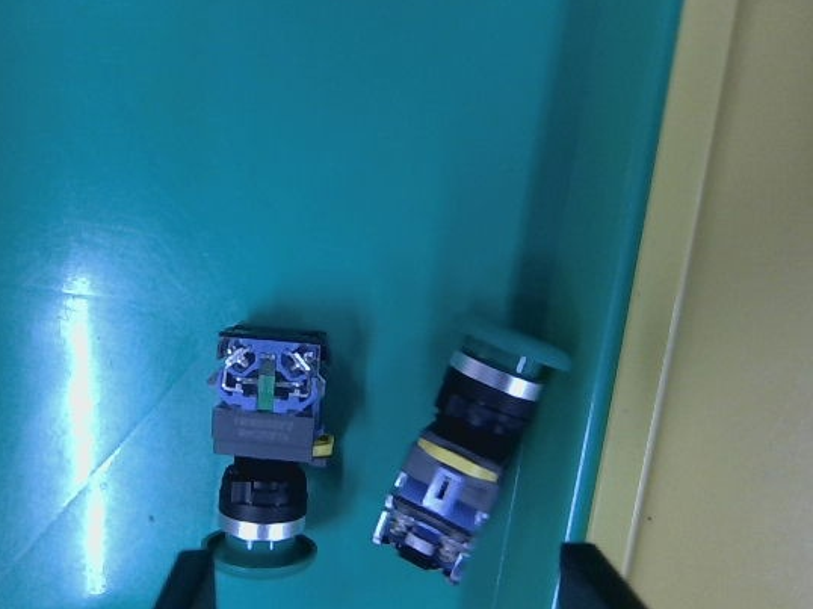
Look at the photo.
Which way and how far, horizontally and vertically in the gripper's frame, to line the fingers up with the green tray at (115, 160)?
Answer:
0.086 metres to the left / 0.103 metres up.
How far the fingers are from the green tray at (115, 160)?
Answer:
0.163 metres.
